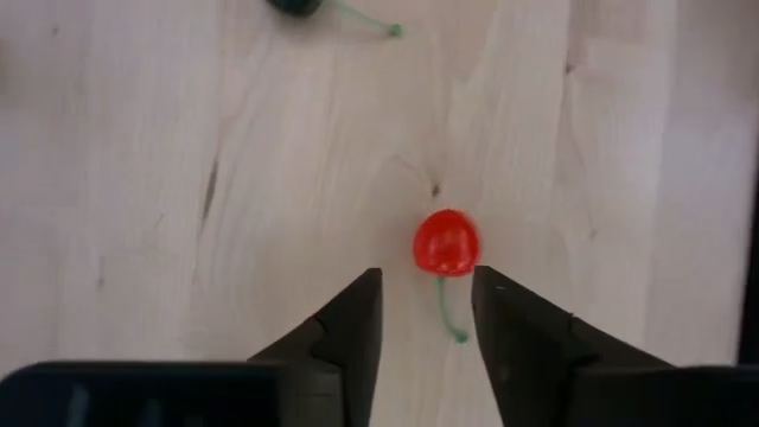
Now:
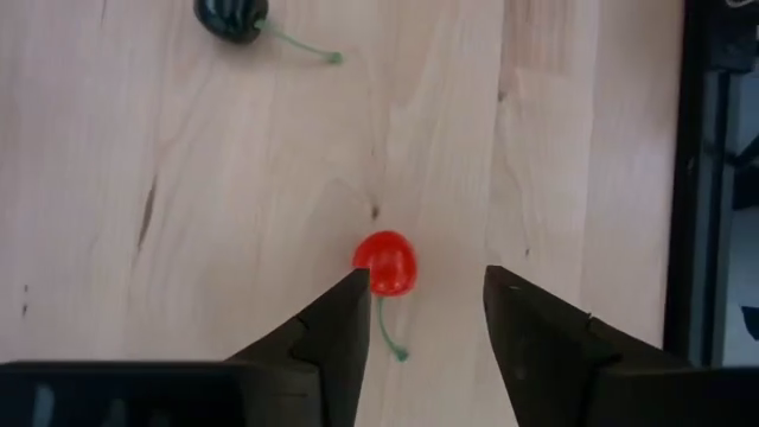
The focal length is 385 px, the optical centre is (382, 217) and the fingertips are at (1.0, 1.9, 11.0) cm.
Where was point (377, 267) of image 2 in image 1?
[439, 247]
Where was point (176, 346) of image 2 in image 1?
[238, 324]
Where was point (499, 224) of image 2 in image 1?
[564, 204]
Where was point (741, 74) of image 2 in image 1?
out of view
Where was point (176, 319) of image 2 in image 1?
[238, 297]
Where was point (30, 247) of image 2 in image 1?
[102, 222]
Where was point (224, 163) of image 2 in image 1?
[284, 139]
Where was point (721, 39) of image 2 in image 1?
out of view
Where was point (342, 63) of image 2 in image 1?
[402, 36]
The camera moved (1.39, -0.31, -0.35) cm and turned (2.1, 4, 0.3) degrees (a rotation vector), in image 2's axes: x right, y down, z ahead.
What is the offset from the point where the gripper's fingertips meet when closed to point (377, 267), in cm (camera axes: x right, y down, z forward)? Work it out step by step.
Same point in image 1: (439, 247)
Lens distortion: small
With the camera's turn undone = (439, 247) rotated by (-2.1, -4, -0.3) degrees = (412, 261)
Disparity in x = 412 - 377 = 35 px
Pixels from centre = 412 - 382 = 30 px
Depth = (focal length * move right - pixels from centre * move ahead) / disparity = (385 * 1.39 - 30 * (-0.35)) / 35 = (535.15 - (-10.5)) / 35 = 545.65 / 35 = 15.6 cm
Right of the camera = (x - centre x) * depth / focal length = (377 - 382) * 15.6 / 385 = -0.2 cm
Down from the camera = (y - centre y) * depth / focal length = (267 - 217) * 15.6 / 385 = 2.0 cm
From the fingertips = (right, down, depth) - fingertips = (-0.2, 2.0, 15.6) - (1.0, 1.9, 11.0) = (-1.2, 0.1, 4.6) cm
If I closed now, would that point be between the fingertips? no
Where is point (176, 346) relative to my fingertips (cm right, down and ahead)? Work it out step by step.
Same point in image 1: (238, 324)
Lens distortion: small, but the point shifts too little to triangulate reliably
Depth by eye ~ 15.0 cm
Right of the camera = (x - centre x) * depth / focal length = (176 - 382) * 15.0 / 385 = -8.0 cm
Down from the camera = (y - centre y) * depth / focal length = (346 - 217) * 15.0 / 385 = 5.0 cm
From the fingertips = (right, down, depth) - fingertips = (-8.0, 5.0, 15.0) - (1.0, 1.9, 11.0) = (-9.0, 3.1, 4.0) cm
If I closed now, would that point be between the fingertips? no
